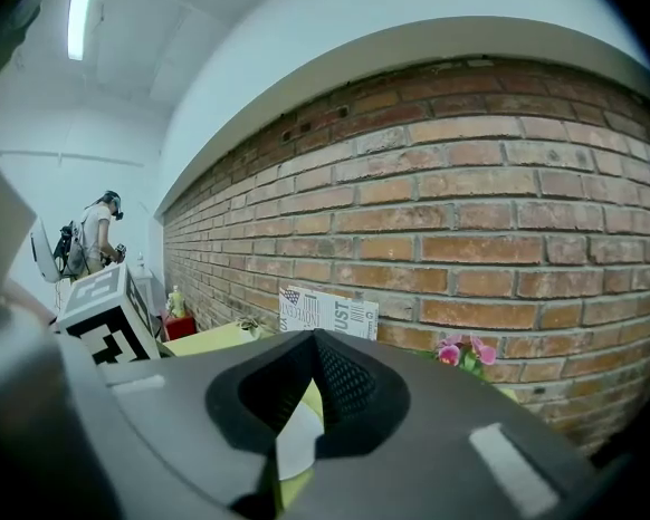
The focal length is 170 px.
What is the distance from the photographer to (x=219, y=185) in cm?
67.7

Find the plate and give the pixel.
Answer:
(295,444)

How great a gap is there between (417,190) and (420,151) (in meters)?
0.082

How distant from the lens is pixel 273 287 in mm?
499

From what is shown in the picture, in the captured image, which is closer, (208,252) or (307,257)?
(307,257)

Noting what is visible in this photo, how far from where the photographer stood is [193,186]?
0.897 m

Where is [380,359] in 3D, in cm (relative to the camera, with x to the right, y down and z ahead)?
(2.8, 5.0, 7.6)

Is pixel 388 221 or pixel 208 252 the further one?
pixel 208 252

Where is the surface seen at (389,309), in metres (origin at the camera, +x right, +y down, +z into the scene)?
(0.130, 0.101, 0.327)

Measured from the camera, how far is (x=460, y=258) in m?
0.256

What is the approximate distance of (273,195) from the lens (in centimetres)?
48.1

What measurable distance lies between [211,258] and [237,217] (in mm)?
309

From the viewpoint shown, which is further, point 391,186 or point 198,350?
point 198,350

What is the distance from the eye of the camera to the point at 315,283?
16.40 inches

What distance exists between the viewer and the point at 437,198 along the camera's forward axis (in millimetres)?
268

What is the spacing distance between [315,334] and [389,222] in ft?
0.917

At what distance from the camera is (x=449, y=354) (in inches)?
7.40

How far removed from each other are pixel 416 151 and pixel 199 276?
112.8cm
